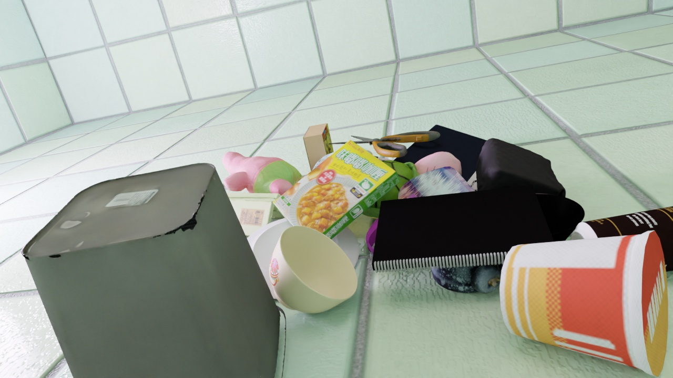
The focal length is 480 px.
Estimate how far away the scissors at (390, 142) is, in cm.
94.1
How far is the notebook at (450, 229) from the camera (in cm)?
61.5
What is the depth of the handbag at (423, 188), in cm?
70.9
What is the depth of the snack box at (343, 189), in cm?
75.2
